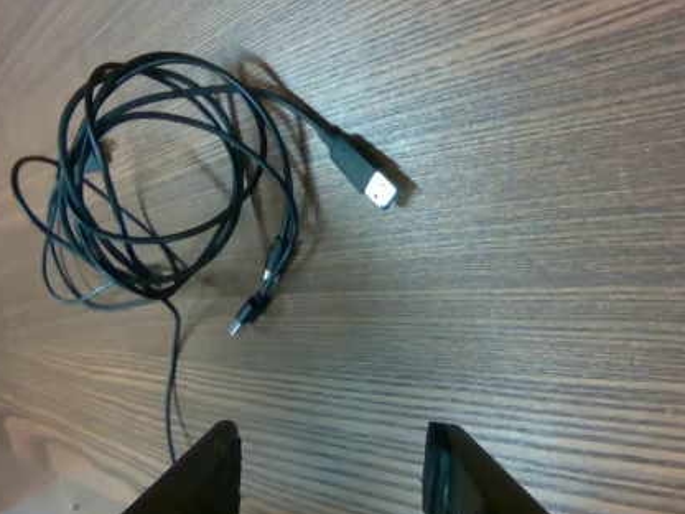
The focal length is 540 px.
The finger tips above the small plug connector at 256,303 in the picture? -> no
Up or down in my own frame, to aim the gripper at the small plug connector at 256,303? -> down
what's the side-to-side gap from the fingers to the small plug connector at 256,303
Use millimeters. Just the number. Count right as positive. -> -48
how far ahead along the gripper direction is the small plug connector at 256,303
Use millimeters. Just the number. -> 186
